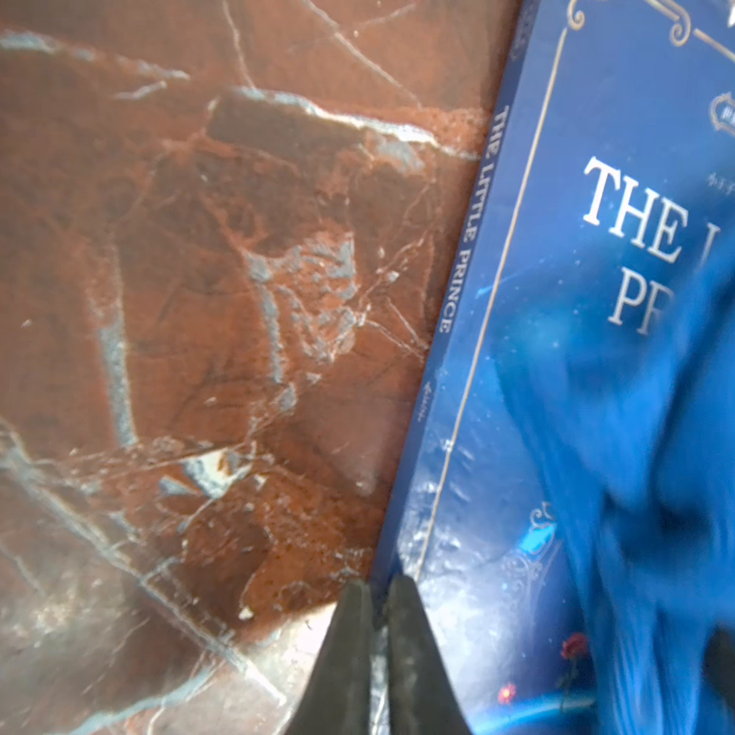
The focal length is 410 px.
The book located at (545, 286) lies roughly 8cm from the fingertips.
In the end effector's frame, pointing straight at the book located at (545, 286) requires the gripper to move up.
